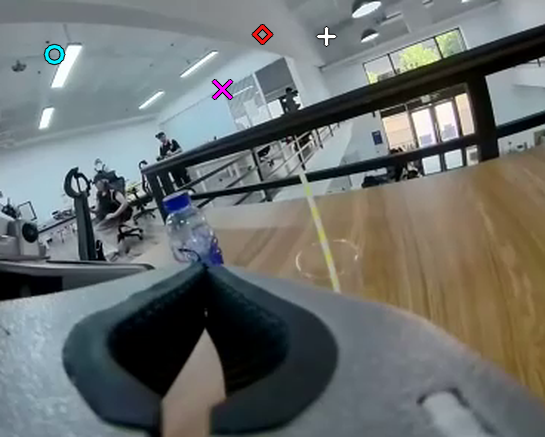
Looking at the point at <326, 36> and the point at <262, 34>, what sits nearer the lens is the point at <262, 34>.
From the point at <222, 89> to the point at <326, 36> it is 3.68m.
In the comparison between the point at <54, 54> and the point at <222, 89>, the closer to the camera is the point at <54, 54>.
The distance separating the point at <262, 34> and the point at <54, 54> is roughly 3.75m.
